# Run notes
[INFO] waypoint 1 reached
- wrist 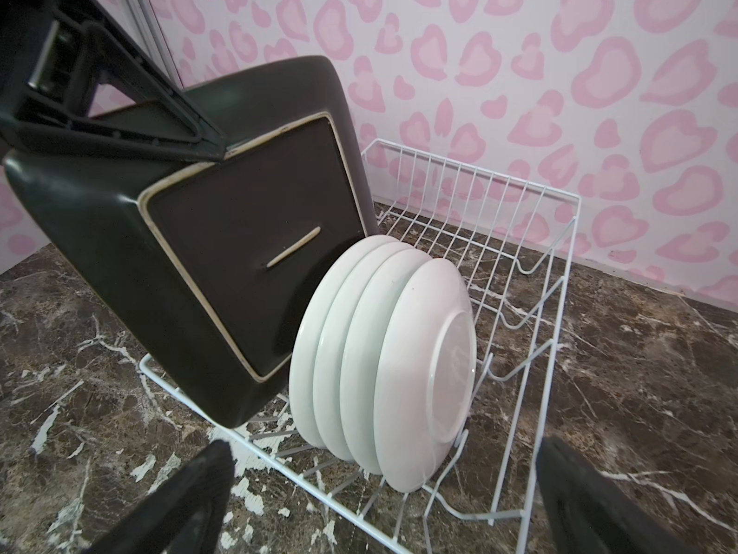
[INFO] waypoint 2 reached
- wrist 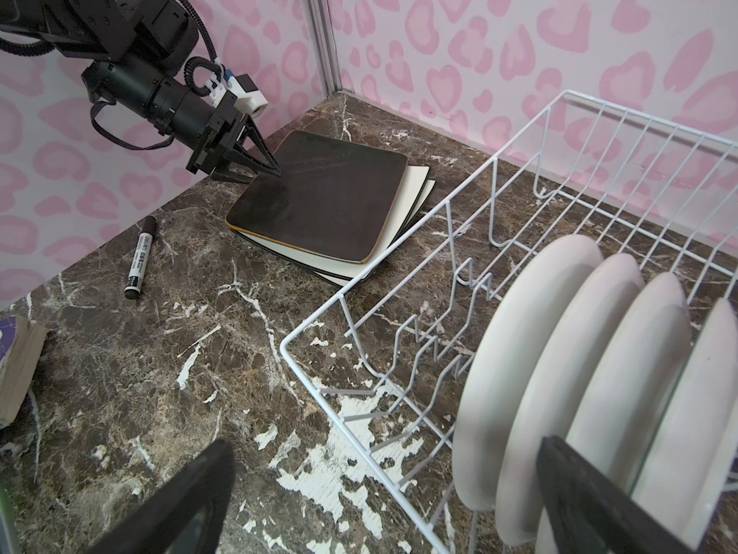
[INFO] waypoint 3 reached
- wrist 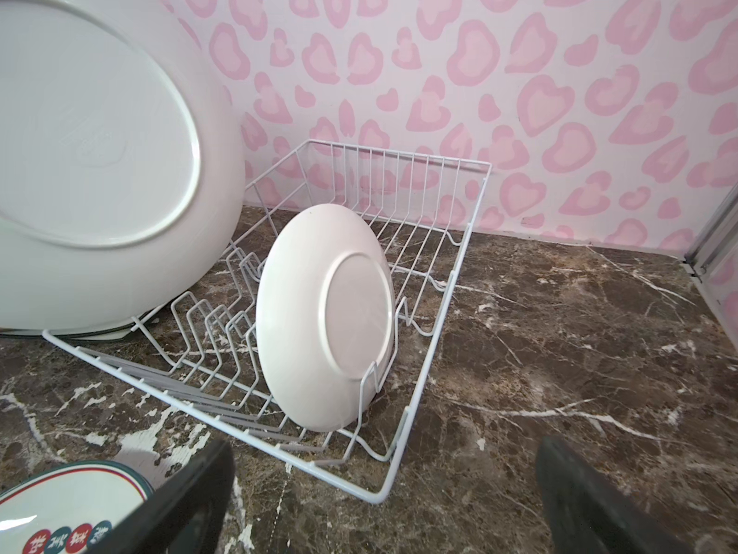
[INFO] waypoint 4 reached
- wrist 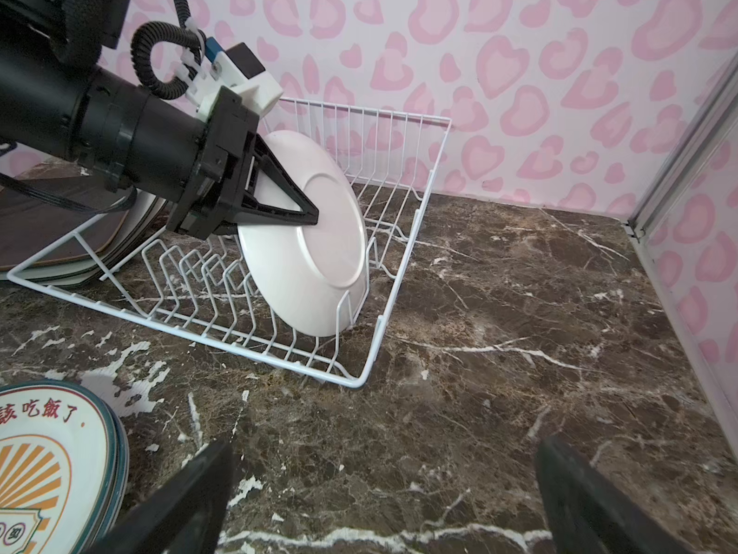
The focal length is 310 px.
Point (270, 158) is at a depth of 10 inches.
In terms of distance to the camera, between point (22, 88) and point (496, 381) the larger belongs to point (496, 381).
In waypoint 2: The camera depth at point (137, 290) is 17 inches.
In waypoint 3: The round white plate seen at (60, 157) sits 6 inches from the camera.
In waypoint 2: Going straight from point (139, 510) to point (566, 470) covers 4 inches.
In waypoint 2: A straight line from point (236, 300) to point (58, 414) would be 8 inches long.
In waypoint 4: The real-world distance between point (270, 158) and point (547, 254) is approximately 16 inches.
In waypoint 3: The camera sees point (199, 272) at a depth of 8 inches.
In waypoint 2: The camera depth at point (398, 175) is 17 inches.
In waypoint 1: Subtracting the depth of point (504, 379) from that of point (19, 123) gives -10 inches.
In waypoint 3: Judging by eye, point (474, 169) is 20 inches from the camera.
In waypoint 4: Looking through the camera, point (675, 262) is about 18 inches away.
